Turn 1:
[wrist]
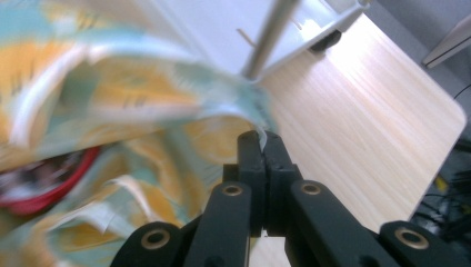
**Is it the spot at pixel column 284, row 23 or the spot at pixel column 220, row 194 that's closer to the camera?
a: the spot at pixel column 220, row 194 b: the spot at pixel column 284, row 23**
a

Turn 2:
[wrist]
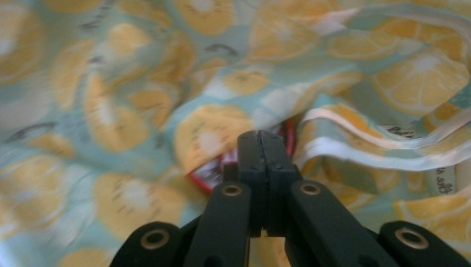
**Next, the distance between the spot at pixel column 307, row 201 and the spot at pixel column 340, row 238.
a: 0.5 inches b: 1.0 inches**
a

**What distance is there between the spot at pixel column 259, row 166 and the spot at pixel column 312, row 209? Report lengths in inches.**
0.8 inches

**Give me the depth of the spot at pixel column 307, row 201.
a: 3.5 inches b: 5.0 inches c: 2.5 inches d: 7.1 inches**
c

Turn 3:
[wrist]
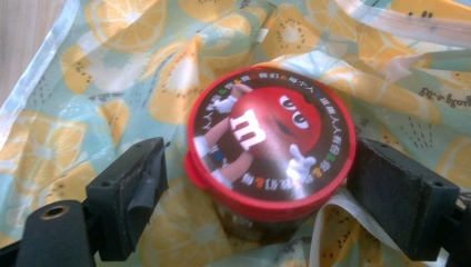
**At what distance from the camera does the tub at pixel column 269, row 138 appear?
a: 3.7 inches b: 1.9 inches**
a

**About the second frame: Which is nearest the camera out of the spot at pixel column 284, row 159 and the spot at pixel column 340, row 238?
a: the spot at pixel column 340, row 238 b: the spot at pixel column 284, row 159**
a

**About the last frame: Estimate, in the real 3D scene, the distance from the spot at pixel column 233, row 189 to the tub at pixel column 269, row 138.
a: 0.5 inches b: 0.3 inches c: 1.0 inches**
c

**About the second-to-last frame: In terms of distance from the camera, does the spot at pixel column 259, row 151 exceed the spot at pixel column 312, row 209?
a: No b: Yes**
b

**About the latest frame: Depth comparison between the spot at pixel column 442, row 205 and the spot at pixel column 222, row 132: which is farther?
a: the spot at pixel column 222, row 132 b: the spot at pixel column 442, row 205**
a

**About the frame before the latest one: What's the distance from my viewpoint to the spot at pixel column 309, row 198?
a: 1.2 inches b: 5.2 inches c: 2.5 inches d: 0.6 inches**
c

